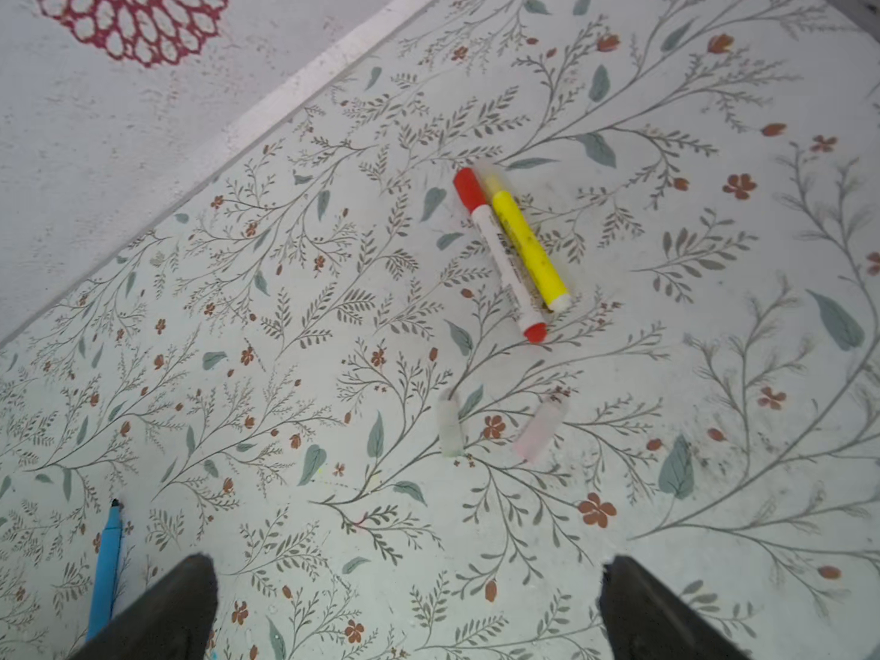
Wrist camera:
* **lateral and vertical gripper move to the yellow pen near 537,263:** right: 8.9 cm, up: 1.3 cm
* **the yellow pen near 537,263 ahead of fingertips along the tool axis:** 20.8 cm
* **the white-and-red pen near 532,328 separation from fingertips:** 20.0 cm
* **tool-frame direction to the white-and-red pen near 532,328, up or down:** down
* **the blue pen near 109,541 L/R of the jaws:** left
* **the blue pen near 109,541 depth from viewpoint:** 38.2 cm
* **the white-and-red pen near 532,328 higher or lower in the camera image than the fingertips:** higher
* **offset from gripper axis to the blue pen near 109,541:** left: 28.4 cm, down: 23.7 cm
